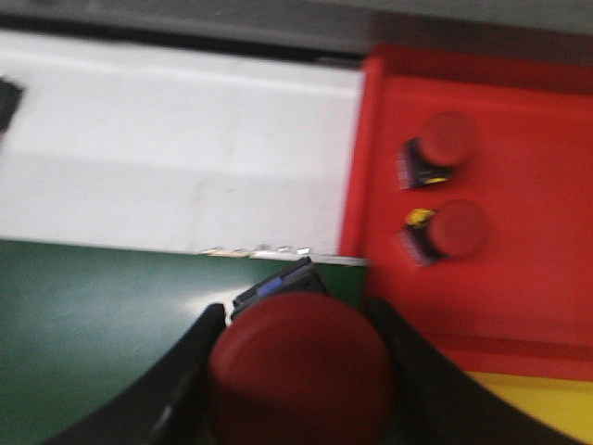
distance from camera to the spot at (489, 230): 36.7cm.
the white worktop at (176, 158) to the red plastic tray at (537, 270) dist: 30.6cm.
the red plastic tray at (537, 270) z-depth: 36.1cm.
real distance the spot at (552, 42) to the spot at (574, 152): 10.6cm.
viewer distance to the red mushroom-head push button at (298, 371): 8.1cm.
